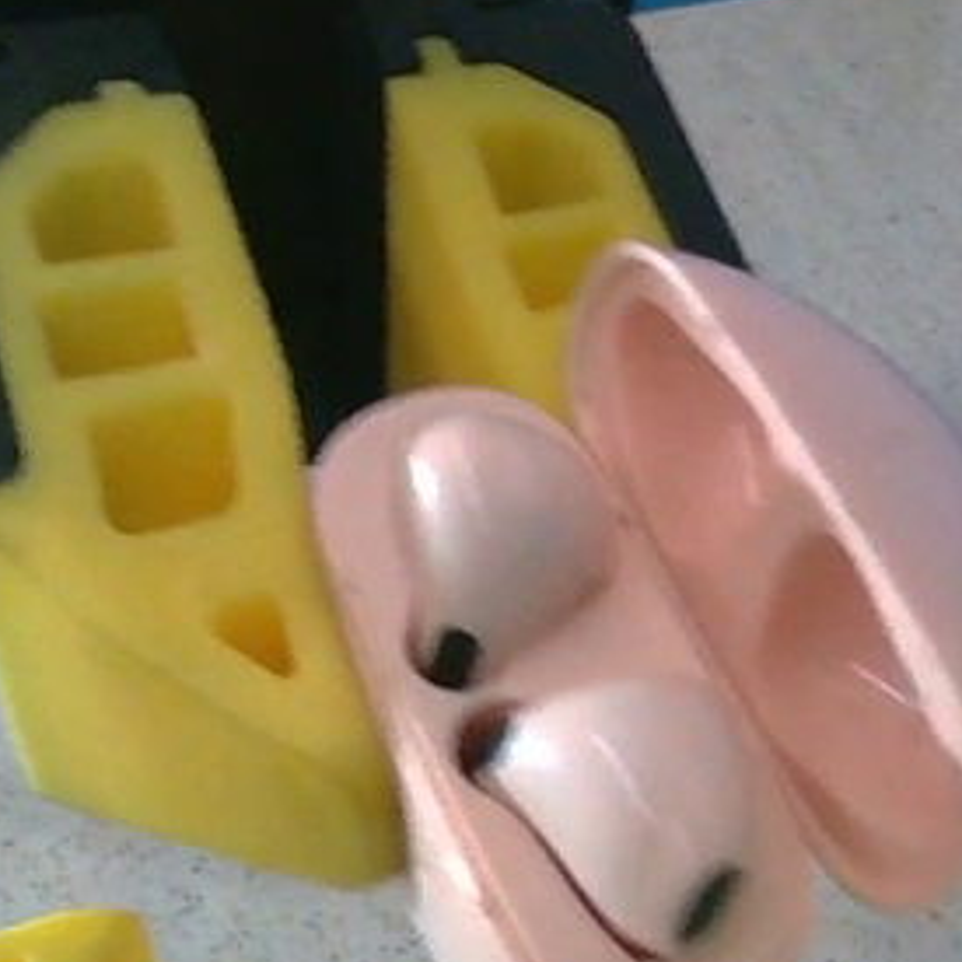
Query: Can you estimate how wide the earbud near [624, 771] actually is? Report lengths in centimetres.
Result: about 1.5 cm
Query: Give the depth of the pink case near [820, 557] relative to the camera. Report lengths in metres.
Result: about 0.084 m
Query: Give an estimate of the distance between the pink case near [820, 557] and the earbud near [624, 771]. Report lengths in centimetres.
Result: about 1.8 cm
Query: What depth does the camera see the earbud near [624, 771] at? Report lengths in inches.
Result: about 3.0 in
